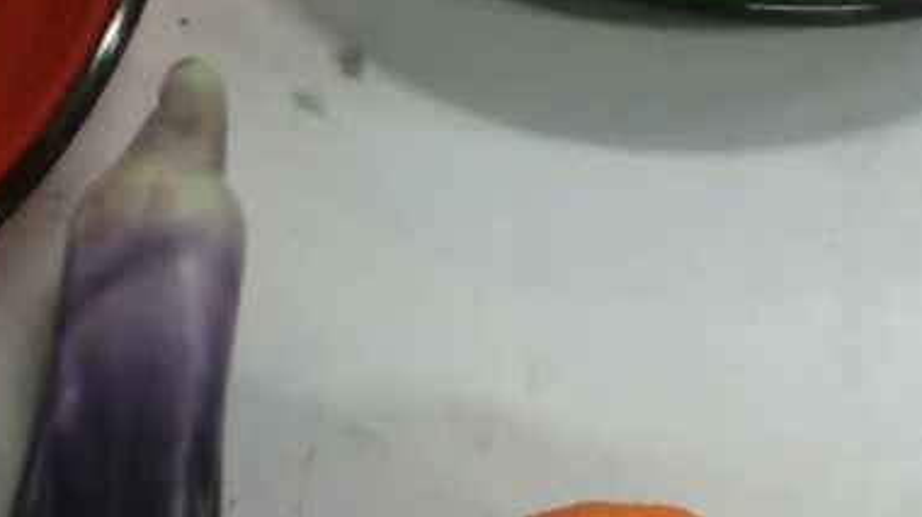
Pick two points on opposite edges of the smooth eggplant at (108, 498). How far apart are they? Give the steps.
Physical size ≈ 3.1 cm
Edges: (19, 485), (220, 515)
Apparent size = √((220 − 19)² + (515 − 485)²) = 203 px
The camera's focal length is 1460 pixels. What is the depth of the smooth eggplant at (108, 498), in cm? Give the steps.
Distance from the camera = focal length × physical size / apparent size = 1460 × 3.1 / 203 = 22.3 cm
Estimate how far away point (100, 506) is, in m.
0.22
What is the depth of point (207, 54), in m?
0.28
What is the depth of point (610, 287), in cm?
26.2
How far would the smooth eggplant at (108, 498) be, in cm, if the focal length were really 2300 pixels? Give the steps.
Distance from the camera = focal length × physical size / apparent size = 2300 × 3.1 / 203 = 35.1 cm
